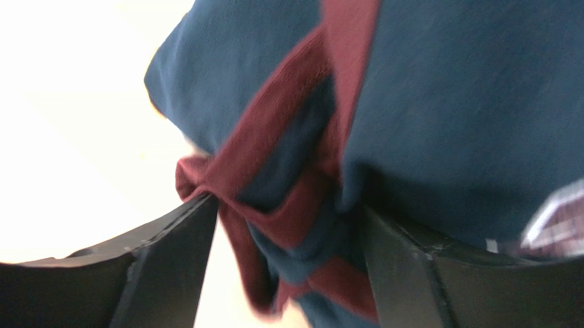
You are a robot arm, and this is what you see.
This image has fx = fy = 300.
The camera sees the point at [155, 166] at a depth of 37.1 cm.
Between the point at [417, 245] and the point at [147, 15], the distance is 41.7 cm.
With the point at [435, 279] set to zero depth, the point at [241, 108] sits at 4.7 cm.
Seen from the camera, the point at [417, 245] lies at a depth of 8.1 cm.
